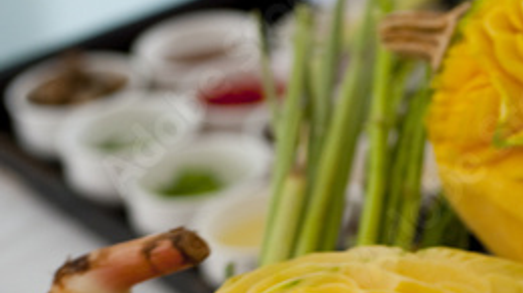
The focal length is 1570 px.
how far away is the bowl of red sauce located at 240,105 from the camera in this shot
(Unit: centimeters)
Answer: around 92.3 centimeters
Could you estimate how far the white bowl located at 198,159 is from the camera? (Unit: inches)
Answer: around 32.9 inches
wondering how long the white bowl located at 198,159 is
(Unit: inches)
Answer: around 3.2 inches
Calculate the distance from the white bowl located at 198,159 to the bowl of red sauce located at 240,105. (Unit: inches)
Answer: around 3.8 inches
